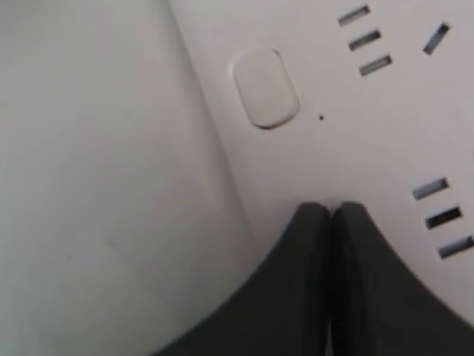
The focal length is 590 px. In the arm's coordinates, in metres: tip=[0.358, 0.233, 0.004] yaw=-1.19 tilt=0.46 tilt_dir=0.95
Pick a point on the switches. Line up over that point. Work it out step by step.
Switches: pixel (267, 88)
Spot straight below the gripper: (351, 259)
Gap right in the picture ≈ -0.016 m
Gap up in the picture ≈ 0.040 m
Picture right, in the arm's axes = (cos(yaw), sin(yaw)) = (cos(-1.19), sin(-1.19)) = (0.372, -0.928)
Picture up, in the arm's axes = (-sin(yaw), cos(yaw)) = (0.928, 0.372)
Move = gap right × picture right + gap up × picture up = -0.016 × (0.372, -0.928) + 0.040 × (0.928, 0.372) = (0.031, 0.030) m
Target = tip + move = (0.358, 0.233) + (0.031, 0.030) = (0.389, 0.263) m
Length of the move = √(0.031² + 0.030²) = 0.043 m
Already lined up (within 0.02 m)? 0.043 ≥ 0.02, so no
